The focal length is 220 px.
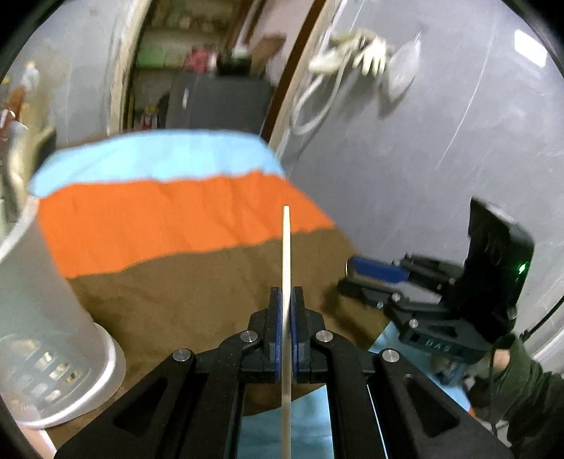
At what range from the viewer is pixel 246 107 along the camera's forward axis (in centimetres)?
107.6

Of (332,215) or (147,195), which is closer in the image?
(147,195)

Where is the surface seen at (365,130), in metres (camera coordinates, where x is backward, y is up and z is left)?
(-0.725, 0.420, -0.319)

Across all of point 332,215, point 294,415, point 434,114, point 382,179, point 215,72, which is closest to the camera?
point 294,415

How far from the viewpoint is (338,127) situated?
2.685ft

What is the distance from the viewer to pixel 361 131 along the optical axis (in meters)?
0.738

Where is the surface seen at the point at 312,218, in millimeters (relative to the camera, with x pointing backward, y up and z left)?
(-333, 31, -46)

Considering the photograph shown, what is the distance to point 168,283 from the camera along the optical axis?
6.67 inches

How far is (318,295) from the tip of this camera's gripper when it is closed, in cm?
9.7

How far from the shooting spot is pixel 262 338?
8.1 centimetres

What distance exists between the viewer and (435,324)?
118 mm

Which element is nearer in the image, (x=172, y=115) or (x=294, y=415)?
(x=294, y=415)

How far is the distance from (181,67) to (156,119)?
0.521 meters

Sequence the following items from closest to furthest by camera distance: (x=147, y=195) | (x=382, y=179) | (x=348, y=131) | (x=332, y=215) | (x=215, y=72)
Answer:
(x=147, y=195), (x=382, y=179), (x=348, y=131), (x=332, y=215), (x=215, y=72)

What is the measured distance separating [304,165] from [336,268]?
2.806ft

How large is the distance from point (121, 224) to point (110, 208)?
0.034m

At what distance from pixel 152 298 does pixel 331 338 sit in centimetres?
15.0

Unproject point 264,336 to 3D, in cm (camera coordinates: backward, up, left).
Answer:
(-8.1, -4.0, 0.8)

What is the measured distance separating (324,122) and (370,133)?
0.247m

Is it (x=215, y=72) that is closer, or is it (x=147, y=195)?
(x=147, y=195)

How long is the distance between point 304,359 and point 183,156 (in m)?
0.365

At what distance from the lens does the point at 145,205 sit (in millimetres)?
229

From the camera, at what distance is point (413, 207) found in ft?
2.126

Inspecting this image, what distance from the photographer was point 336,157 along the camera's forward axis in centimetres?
86.6

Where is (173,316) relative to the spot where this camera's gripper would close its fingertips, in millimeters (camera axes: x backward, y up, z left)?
(-19, -28, 88)

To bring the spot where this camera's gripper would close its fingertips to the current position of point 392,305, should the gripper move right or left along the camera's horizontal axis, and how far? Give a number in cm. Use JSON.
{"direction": "right", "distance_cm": 8.4}

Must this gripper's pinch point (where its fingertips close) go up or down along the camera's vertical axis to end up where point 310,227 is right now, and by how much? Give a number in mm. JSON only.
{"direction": "up", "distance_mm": 50}
